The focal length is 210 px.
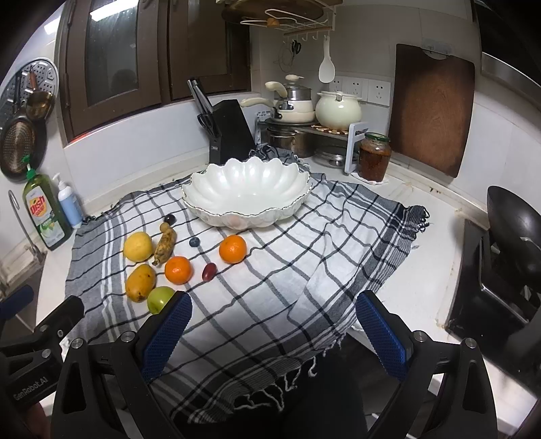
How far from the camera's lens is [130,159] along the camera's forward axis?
1.764ft

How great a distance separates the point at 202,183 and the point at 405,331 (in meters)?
0.506

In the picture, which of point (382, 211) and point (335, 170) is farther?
point (335, 170)

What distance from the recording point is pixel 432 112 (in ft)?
1.342

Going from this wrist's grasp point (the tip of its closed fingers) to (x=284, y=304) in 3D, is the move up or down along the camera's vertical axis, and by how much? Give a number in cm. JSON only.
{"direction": "down", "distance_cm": 7.2}

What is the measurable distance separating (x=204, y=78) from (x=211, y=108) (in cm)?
23.2

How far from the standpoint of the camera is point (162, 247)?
13.27 inches

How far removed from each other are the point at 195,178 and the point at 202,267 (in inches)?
9.72

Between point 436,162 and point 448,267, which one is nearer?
point 448,267

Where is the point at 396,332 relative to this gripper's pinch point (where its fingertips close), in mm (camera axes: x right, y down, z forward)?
(49, 5, -62)

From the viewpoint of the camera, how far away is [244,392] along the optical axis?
0.255 metres

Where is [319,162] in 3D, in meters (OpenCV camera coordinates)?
(0.167, -0.255, 0.720)

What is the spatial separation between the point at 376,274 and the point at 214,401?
0.329 metres

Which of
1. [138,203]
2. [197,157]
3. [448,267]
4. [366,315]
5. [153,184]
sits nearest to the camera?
[366,315]

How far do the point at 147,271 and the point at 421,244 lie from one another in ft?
1.716

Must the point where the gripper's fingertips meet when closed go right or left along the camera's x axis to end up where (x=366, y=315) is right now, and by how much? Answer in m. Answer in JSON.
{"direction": "right", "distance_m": 0.046}

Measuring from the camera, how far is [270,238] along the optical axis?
0.388 meters

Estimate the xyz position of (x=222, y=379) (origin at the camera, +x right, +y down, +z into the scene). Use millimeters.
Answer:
(-82, 240, 271)

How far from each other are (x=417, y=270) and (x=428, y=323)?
0.110 meters

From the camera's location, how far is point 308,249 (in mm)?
364

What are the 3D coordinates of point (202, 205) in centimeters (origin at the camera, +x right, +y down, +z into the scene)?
(-16.2, -6.0, 45.3)

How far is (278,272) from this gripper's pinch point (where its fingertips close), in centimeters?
19.6

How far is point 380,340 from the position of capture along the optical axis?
7.4cm

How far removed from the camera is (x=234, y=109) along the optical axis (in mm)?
591

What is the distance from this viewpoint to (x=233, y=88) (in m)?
0.711

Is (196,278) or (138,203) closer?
(196,278)

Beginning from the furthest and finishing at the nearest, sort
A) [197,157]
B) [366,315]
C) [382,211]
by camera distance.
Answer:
[197,157]
[382,211]
[366,315]
